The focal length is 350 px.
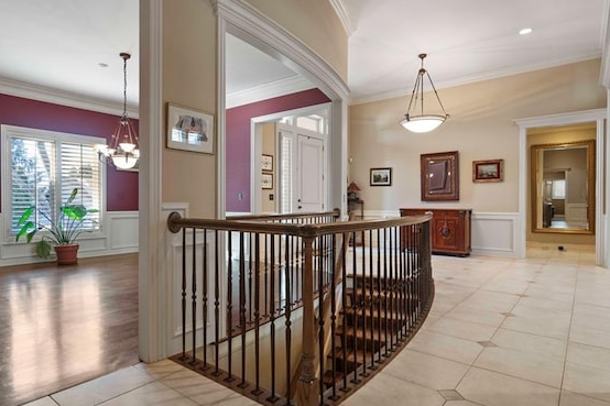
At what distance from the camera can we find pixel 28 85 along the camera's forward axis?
5614 millimetres

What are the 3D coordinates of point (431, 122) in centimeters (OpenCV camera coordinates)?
(195, -125, 540)

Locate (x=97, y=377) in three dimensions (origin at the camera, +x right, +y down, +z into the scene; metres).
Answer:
(-1.22, 1.03, 2.01)

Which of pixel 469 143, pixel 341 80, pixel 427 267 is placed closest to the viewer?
pixel 427 267

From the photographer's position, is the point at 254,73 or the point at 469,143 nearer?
the point at 254,73

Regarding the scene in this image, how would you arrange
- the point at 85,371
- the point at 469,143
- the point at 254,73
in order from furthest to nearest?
the point at 469,143 → the point at 254,73 → the point at 85,371

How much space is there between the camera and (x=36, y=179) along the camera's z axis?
592cm

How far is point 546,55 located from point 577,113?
41.7 inches

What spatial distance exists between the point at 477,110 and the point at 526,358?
207 inches

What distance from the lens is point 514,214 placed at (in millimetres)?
6183

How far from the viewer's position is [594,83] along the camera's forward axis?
5.62 m

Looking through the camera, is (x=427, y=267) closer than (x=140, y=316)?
No

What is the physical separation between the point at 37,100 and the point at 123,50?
2.66 meters

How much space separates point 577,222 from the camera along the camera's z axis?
24.5 feet

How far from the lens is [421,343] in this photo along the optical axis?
2593 millimetres

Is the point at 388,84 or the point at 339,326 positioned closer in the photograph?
the point at 339,326

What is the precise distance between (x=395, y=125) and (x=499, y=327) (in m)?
5.15

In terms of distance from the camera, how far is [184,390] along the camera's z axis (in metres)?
1.92

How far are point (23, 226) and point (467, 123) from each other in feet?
26.5

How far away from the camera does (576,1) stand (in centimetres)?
418

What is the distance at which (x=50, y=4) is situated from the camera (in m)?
3.39

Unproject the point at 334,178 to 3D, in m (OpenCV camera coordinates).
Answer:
(0.40, -0.34, 4.78)

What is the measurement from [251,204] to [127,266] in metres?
2.32
